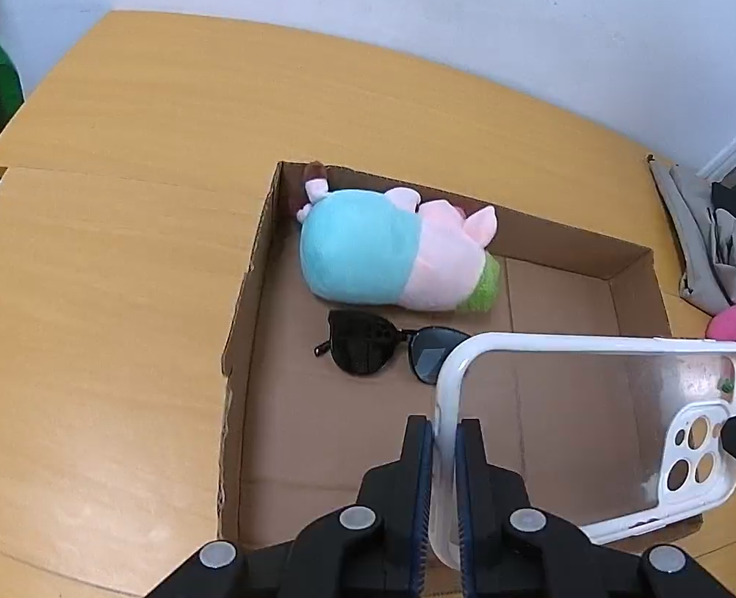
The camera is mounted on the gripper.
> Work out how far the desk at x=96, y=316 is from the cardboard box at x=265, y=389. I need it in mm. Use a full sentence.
The 3D distance between the desk at x=96, y=316 and the cardboard box at x=265, y=389 comes to 176 millimetres.
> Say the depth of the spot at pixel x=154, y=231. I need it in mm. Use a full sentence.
The spot at pixel x=154, y=231 has a depth from the camera of 418 millimetres.
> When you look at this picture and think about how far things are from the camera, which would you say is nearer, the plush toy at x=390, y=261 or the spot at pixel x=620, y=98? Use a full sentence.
Of the plush toy at x=390, y=261 and the spot at pixel x=620, y=98, the camera is closer to the plush toy at x=390, y=261.
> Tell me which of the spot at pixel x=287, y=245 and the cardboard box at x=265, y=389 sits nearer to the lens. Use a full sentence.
The nearer to the camera, of the spot at pixel x=287, y=245 and the cardboard box at x=265, y=389, is the cardboard box at x=265, y=389.
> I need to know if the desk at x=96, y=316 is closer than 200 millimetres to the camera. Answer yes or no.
no
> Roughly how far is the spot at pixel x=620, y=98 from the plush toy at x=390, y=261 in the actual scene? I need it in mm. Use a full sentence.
A straight line from the spot at pixel x=620, y=98 to the plush toy at x=390, y=261 would be 663 millimetres long.
